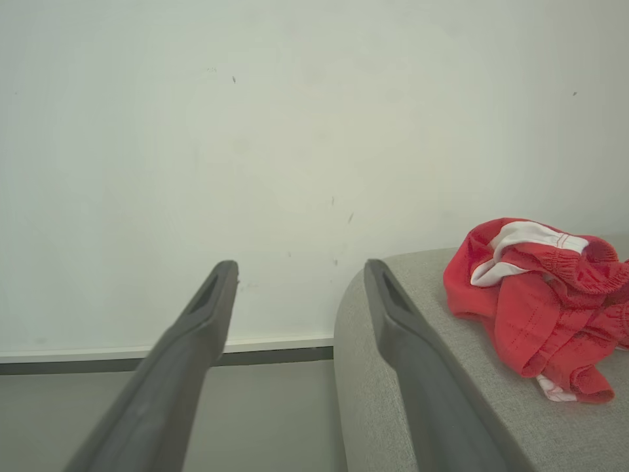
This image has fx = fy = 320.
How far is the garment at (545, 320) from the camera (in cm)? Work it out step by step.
Real size ≈ 12.6 cm
Opposite edges: (509, 366), (608, 243)
Size in pixels = √((608 − 509)² + (366 − 243)²) = 158 px
Depth = focal length × real size ÷ size in pixels = 320 × 12.6 ÷ 158 = 25.5 cm
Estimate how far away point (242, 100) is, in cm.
49.7
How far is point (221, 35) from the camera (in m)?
0.456
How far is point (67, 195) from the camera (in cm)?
55.1
